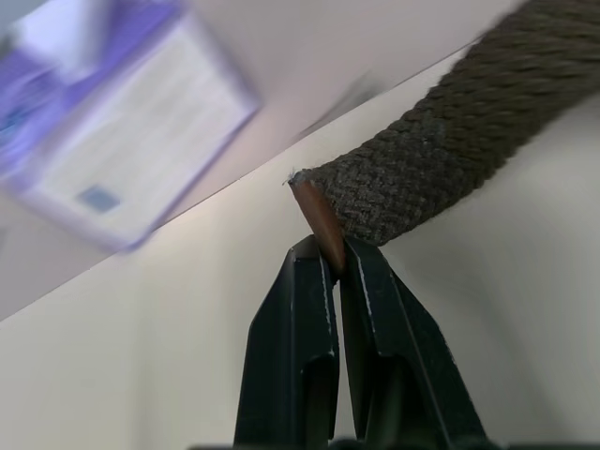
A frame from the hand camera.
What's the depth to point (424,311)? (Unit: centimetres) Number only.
6.9
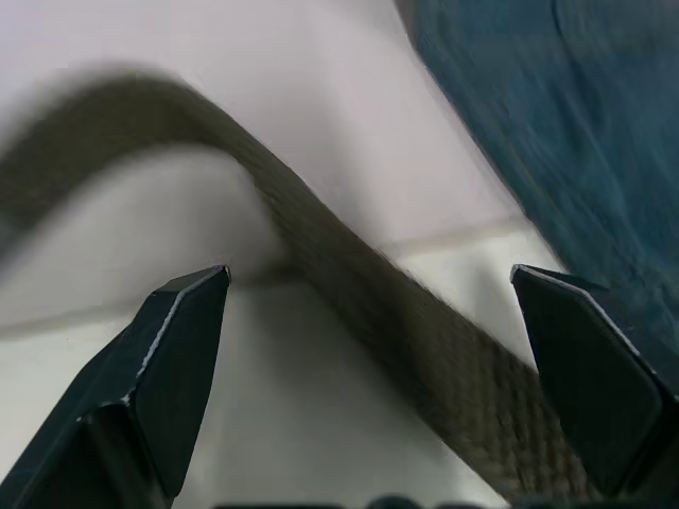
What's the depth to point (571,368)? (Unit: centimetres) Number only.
7.1
